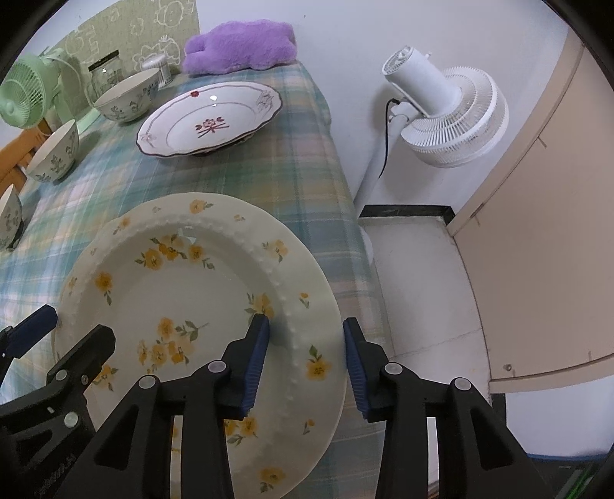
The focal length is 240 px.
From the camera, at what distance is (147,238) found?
5.12 inches

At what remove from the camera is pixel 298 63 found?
0.36 m

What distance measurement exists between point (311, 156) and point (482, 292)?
107.0cm

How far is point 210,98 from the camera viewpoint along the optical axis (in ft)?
0.82

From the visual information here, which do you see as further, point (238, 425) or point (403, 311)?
point (403, 311)

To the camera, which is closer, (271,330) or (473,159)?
(271,330)

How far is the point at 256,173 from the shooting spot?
0.21m

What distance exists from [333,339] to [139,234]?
13.5 centimetres

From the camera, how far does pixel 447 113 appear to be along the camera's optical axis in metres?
0.34

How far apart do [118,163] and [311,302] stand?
30.7 centimetres

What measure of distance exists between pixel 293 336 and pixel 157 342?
96mm

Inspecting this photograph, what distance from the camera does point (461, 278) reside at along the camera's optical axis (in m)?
0.97

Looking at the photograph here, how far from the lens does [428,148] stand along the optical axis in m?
0.38

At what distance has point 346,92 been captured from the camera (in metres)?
0.49

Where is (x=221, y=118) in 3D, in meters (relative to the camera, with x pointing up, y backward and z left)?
(0.181, -0.243, 0.104)

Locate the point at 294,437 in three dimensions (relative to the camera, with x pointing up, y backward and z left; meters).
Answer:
(-0.084, -0.091, 0.005)

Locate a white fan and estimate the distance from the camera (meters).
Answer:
[441, 108], 0.337 meters

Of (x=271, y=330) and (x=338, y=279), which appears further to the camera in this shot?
(x=338, y=279)
